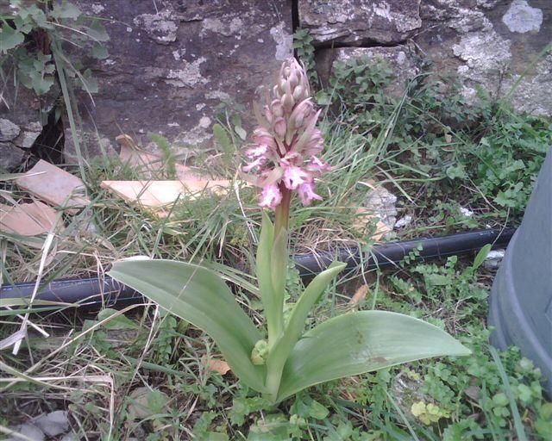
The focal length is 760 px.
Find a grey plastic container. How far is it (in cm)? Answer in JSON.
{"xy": [529, 282], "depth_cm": 79.8}
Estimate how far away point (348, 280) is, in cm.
95.2
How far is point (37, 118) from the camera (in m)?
1.056
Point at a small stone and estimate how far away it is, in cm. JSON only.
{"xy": [382, 205], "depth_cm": 106.1}
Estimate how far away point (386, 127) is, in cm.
110.4
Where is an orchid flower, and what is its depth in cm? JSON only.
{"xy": [280, 338], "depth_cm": 71.7}
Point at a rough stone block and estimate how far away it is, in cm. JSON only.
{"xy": [374, 53], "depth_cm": 115.1}
